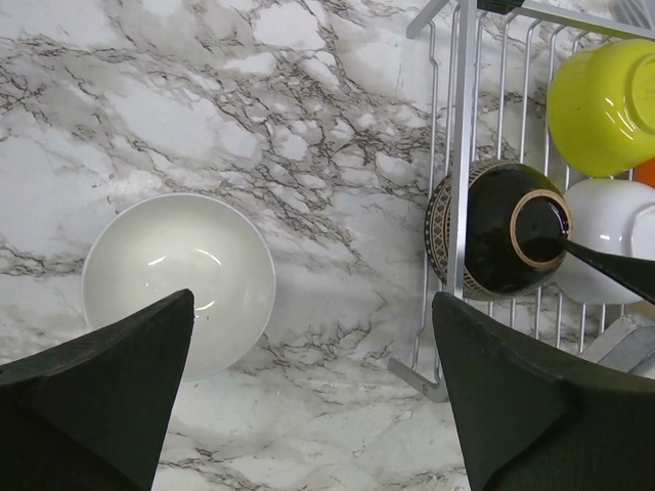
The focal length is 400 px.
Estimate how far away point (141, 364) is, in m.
0.107
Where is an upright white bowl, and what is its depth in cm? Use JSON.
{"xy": [178, 275], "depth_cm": 31.2}
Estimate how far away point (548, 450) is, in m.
0.071
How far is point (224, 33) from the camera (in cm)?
31.6
